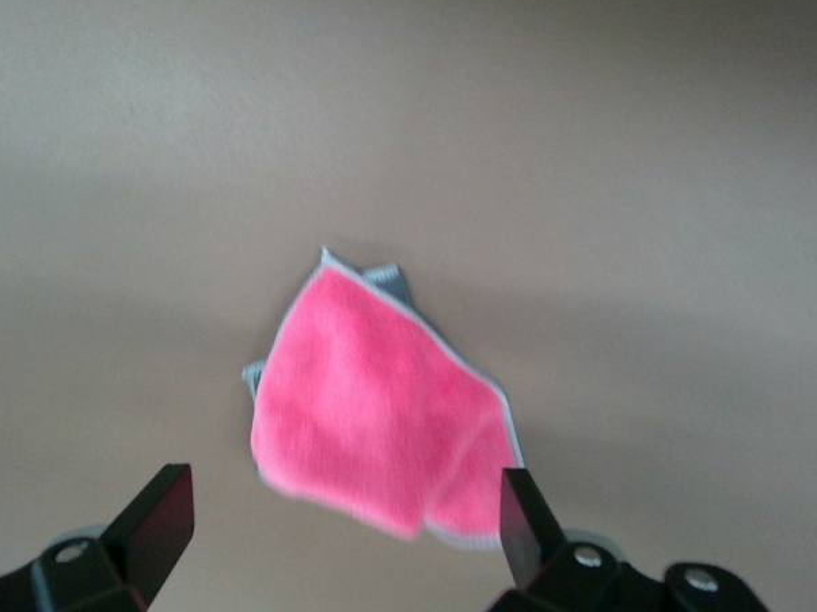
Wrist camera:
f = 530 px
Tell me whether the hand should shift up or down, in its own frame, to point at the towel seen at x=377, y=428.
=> Go down.
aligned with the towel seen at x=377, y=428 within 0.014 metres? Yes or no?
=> No
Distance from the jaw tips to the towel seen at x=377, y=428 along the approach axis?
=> The towel seen at x=377, y=428: 11.0 centimetres.
